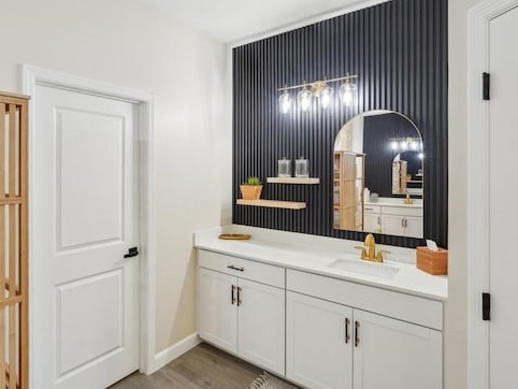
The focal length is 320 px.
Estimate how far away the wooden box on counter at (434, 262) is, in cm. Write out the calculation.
Edge pixels: (416, 261), (448, 261)
Real span ≈ 19.6 cm
Span in the image = 448 − 416 = 32 px
Distance from the camera = focal length × real span / span in the image = 320 × 19.6 / 32 = 196.0 cm
